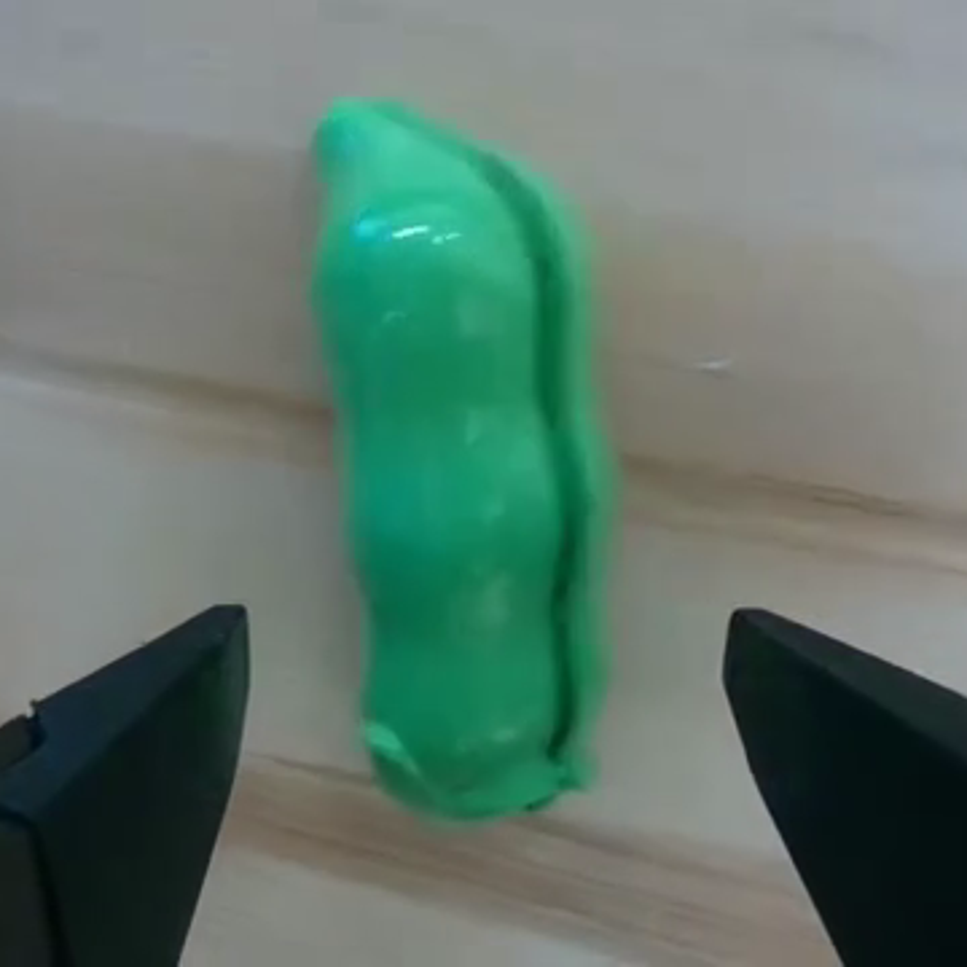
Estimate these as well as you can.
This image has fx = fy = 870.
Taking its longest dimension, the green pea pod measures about 93 millimeters.
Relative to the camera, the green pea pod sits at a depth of 103 millimeters.
